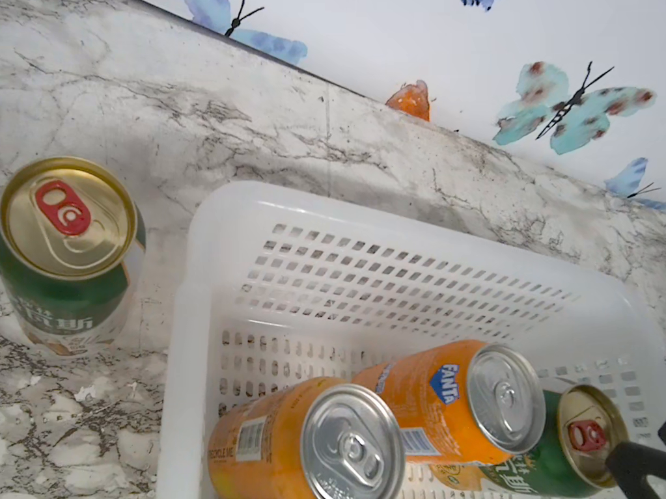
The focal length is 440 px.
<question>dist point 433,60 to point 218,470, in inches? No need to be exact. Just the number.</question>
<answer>16</answer>
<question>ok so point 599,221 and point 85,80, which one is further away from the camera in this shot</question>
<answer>point 599,221</answer>
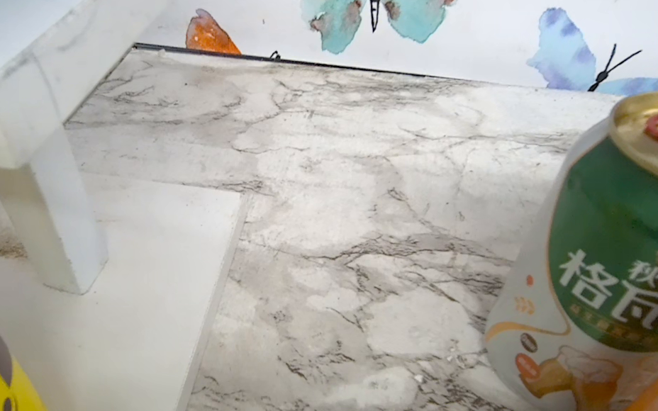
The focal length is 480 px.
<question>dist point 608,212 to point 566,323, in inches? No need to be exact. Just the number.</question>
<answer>2</answer>
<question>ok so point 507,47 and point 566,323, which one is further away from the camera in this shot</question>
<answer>point 507,47</answer>
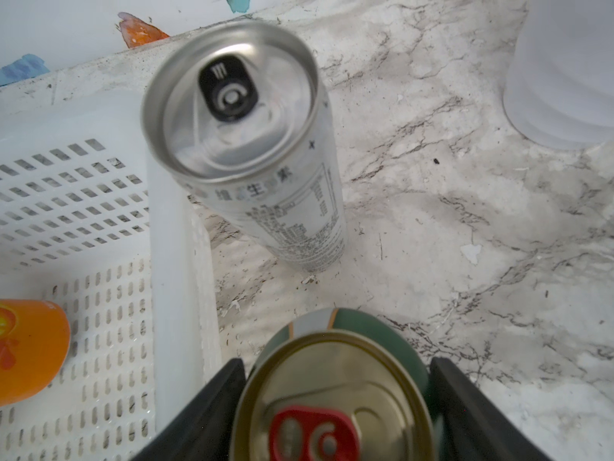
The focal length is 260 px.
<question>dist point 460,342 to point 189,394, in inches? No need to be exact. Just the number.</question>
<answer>7</answer>
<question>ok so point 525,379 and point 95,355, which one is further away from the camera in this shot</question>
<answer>point 95,355</answer>
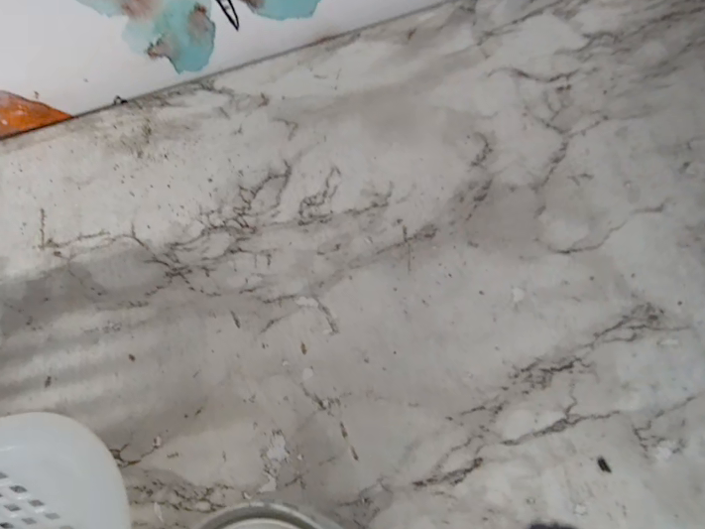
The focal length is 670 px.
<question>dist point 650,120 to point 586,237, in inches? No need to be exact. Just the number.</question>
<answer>3</answer>
